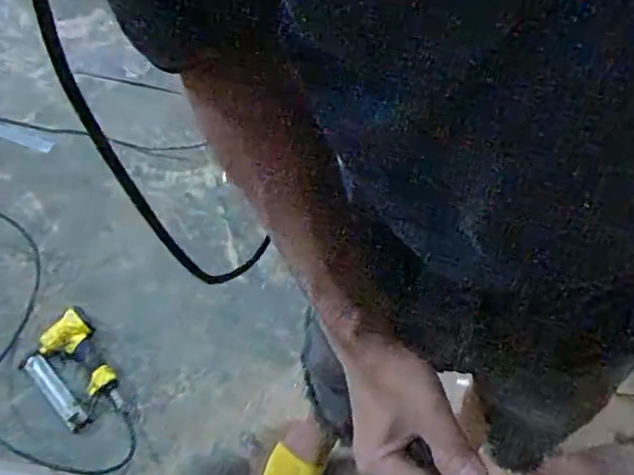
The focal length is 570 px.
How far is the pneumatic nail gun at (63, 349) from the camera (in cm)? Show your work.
Edge pixels: (55, 320), (128, 414)
Actual size: about 25.4 cm
Size in pixels = sqrt((128 - 55)^2 + (414 - 320)^2) = 119 px
Depth = focal length * actual size / size in pixels = 570 * 25.4 / 119 = 121.7 cm
